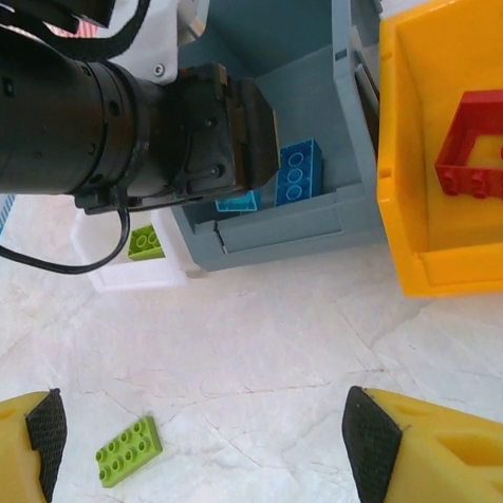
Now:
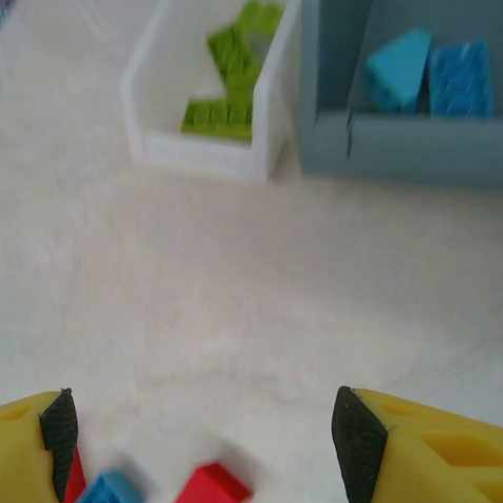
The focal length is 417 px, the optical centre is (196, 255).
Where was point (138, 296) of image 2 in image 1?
[116, 399]
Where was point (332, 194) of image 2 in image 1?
[241, 279]
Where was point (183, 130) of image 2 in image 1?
[128, 256]
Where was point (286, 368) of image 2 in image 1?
[226, 435]
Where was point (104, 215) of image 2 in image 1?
[87, 336]
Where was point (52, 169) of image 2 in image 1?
[50, 308]
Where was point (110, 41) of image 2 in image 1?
hidden
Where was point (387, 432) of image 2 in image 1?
on the gripper
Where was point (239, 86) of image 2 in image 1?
hidden
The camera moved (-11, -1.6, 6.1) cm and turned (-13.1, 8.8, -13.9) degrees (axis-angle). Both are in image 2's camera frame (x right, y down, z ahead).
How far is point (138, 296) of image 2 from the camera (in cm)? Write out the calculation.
Match in image 1: (116, 399)
Lens distortion: small
Corrected for the turn = (116, 399) rotated by (13.1, -8.8, 13.9) degrees = (31, 273)
Parallax in x = 31 - 138 = -107 px
Pixels from centre = 31 - 196 = -165 px
Depth = (focal length * move right - pixels from centre * move ahead) / parallax = (417 * (-11) - (-165) * 6.1) / (-107) = (-4587 - (-1006.5)) / (-107) = -3580.5 / (-107) = 33.5 cm
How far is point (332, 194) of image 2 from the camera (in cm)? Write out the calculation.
Match in image 1: (241, 279)
Lens distortion: small
Corrected for the turn = (241, 279) rotated by (13.1, -8.8, 13.9) degrees = (182, 186)
Parallax in x = 182 - 332 = -150 px
Pixels from centre = 182 - 196 = -14 px
Depth = (focal length * move right - pixels from centre * move ahead) / parallax = (417 * (-11) - (-14) * 6.1) / (-150) = (-4587 - (-85.4)) / (-150) = -4501.6 / (-150) = 30.0 cm
